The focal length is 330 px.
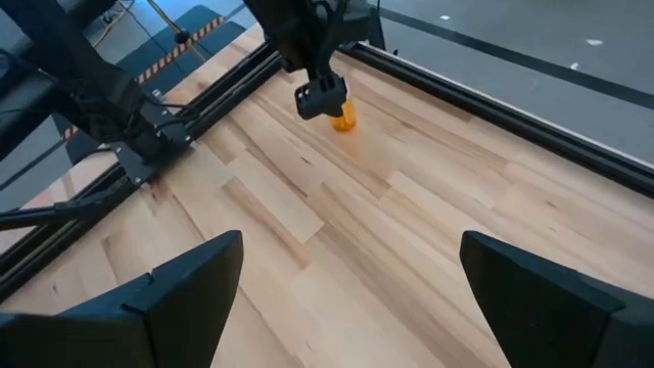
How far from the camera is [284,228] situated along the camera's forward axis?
45.3 cm

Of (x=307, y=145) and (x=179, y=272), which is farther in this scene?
(x=307, y=145)

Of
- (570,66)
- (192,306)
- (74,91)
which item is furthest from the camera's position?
(570,66)

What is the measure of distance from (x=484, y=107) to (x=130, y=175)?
22.35 inches

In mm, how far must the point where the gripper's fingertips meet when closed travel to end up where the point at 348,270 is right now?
302

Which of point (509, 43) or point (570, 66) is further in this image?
point (509, 43)

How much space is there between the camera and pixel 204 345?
3.18 inches

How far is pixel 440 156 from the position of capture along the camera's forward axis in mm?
444

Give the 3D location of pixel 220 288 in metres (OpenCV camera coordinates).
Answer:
(-0.028, 0.027, 0.088)

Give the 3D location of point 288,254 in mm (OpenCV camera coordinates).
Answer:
(-46, 87, 431)

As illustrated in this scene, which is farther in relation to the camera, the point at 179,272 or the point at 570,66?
the point at 570,66

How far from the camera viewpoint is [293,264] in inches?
16.62

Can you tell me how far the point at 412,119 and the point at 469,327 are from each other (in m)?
0.290

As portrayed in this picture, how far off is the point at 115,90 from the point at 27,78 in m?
0.101

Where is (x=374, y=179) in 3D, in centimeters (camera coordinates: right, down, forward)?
(6.9, -1.0, 45.5)

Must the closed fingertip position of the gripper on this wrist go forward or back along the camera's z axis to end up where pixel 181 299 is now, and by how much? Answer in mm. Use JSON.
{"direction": "back", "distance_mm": 40}

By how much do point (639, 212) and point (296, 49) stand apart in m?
0.405

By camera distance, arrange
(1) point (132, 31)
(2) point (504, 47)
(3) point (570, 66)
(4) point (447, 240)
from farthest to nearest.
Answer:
(1) point (132, 31), (2) point (504, 47), (3) point (570, 66), (4) point (447, 240)

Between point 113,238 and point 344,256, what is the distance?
385 millimetres

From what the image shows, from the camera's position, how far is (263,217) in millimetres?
473

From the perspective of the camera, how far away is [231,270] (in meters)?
0.095

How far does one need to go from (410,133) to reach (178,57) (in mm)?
2218

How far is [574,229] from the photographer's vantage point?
13.92 inches

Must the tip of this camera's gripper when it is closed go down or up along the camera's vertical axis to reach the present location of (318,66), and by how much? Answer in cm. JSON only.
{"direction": "up", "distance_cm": 15.7}

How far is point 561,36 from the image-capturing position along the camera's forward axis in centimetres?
164.9

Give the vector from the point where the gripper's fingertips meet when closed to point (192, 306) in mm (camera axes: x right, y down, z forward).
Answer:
(-40, 8, -35)

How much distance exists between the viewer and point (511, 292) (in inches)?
3.22
